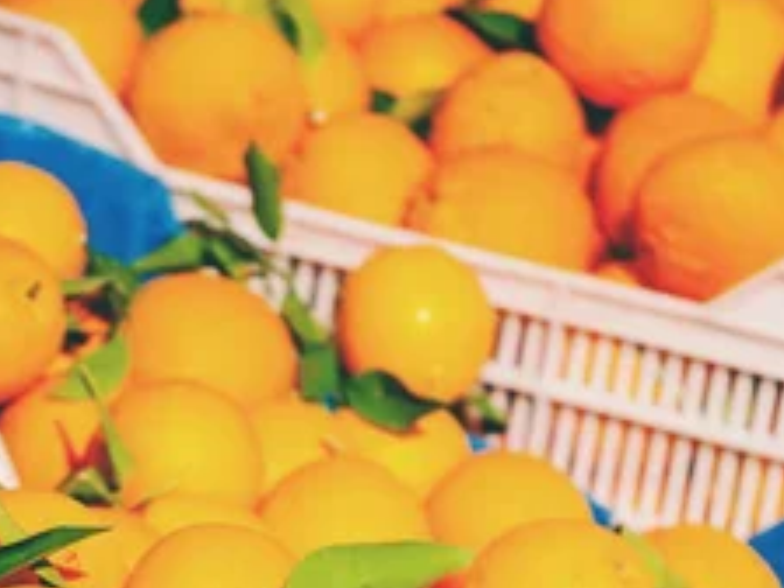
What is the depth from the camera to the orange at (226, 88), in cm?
305.3
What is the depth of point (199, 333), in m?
2.797
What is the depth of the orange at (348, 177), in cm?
307.0
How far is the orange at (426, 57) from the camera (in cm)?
326.6
